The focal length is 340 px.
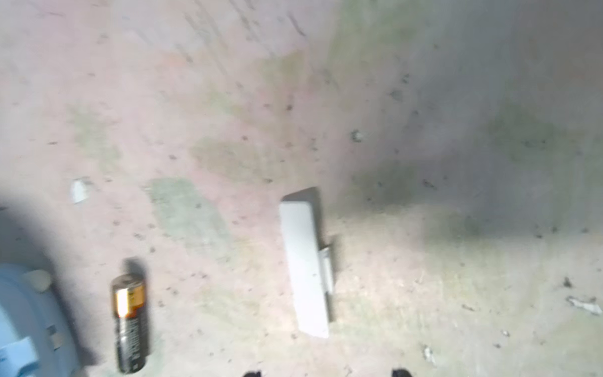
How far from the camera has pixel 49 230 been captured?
0.194m

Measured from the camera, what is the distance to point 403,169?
0.126m

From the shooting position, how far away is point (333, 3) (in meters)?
0.122

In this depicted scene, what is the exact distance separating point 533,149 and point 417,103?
0.041 m

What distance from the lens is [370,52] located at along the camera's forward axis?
0.121m

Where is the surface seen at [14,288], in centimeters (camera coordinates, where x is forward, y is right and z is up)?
(18.0, -14.7, -4.8)

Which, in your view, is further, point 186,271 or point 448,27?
point 186,271

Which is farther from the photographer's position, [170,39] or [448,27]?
[170,39]

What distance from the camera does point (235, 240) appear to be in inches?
6.18

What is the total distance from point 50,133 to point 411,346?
7.83 inches

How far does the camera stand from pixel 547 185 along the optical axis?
0.112 meters

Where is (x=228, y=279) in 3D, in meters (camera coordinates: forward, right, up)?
(0.163, -0.034, -0.041)

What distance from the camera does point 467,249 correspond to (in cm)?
12.5

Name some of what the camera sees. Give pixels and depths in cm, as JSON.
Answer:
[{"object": "battery", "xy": [130, 324], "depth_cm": 17.4}]

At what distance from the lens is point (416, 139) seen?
12.3 centimetres

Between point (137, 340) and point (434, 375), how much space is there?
0.483 feet

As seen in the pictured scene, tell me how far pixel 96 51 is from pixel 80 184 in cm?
6.3

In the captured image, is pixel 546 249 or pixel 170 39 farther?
pixel 170 39
